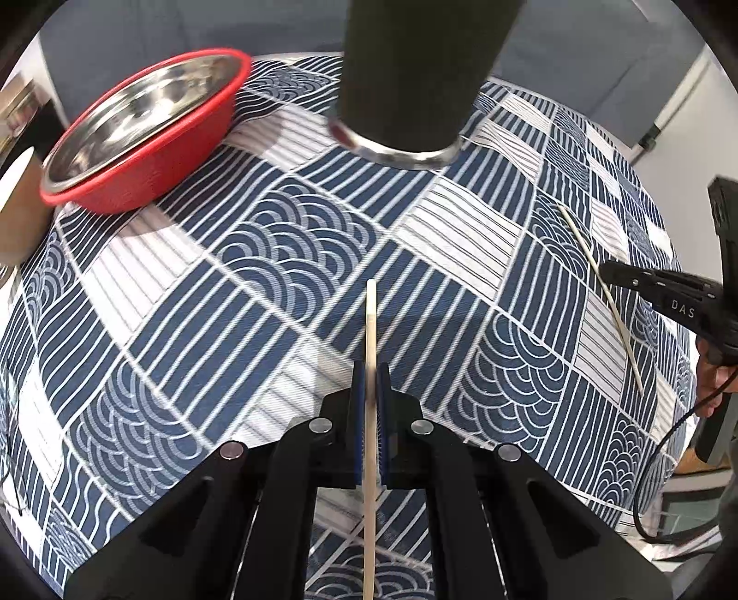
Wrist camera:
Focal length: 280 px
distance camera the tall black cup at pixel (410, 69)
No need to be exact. 123 mm.
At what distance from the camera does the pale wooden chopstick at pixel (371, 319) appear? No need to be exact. Roughly 133 mm from the viewpoint.
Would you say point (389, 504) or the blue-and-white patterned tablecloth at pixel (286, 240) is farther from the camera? The blue-and-white patterned tablecloth at pixel (286, 240) is the more distant one.
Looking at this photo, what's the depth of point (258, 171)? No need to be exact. Around 165 mm.
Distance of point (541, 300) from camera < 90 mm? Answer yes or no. No.
